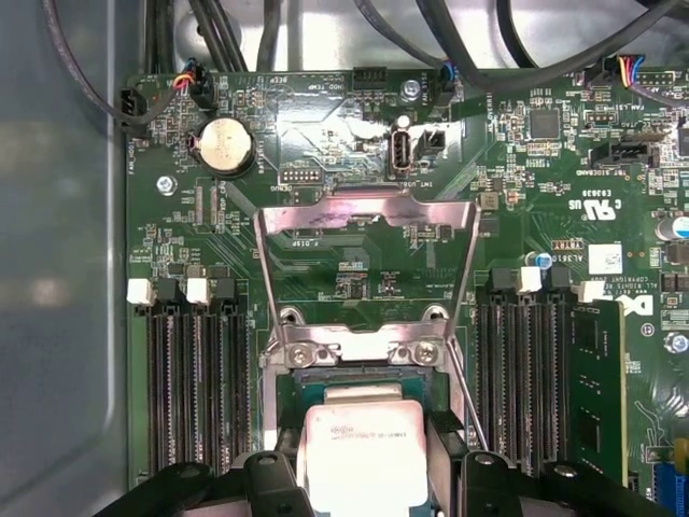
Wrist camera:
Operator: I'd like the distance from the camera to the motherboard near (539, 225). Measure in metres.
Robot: 0.166 m
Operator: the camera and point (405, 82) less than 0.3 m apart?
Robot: yes
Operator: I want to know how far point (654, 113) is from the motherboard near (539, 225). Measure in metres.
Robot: 0.064 m
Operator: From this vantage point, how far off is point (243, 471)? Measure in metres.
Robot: 0.102 m
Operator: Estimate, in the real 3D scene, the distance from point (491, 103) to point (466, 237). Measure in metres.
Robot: 0.054 m
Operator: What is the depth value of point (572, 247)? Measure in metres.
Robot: 0.166 m
